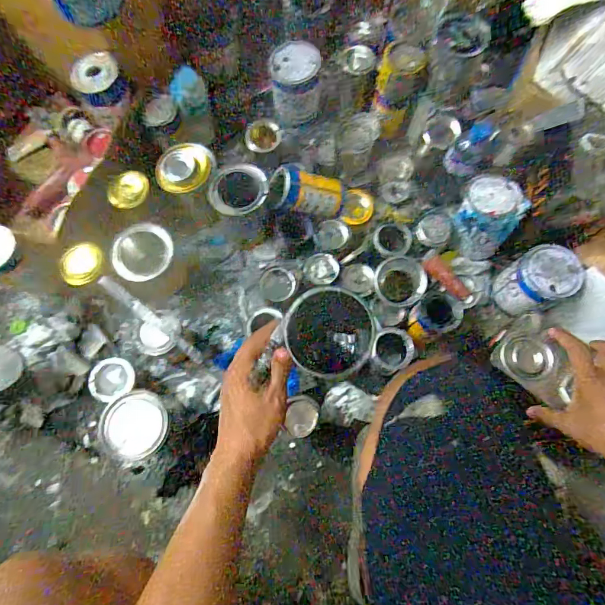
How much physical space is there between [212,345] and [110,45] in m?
0.562

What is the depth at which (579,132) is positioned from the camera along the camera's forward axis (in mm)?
673

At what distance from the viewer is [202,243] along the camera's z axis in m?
0.857

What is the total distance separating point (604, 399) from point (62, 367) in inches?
32.92

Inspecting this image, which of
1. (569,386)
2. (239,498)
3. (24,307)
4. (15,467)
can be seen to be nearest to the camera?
(239,498)

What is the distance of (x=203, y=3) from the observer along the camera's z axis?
750 mm

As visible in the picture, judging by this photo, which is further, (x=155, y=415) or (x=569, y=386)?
(x=155, y=415)

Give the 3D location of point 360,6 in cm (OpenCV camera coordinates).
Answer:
(12.6, -64.8, 90.9)

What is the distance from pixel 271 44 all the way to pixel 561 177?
593 mm

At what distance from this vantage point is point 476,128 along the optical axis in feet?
2.427

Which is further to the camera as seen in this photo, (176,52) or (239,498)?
(176,52)

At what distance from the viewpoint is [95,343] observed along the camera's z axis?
78.5 cm

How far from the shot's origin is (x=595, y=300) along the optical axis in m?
0.741

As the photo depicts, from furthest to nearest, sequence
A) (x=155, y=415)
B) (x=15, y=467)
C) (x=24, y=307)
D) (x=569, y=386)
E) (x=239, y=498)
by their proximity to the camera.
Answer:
(x=24, y=307) → (x=15, y=467) → (x=155, y=415) → (x=569, y=386) → (x=239, y=498)

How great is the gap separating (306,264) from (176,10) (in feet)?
1.650

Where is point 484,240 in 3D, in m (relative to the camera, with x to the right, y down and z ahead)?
(0.342, -0.117, 0.780)

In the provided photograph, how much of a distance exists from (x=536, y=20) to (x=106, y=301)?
0.887 m

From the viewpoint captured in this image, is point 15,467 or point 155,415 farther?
point 15,467

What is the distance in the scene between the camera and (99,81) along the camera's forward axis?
737 millimetres

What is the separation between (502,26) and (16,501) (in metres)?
1.260

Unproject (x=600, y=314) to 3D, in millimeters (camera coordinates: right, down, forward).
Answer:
(534, 21, 744)

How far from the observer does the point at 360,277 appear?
77.8 centimetres

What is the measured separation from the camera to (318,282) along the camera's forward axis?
77.5 cm
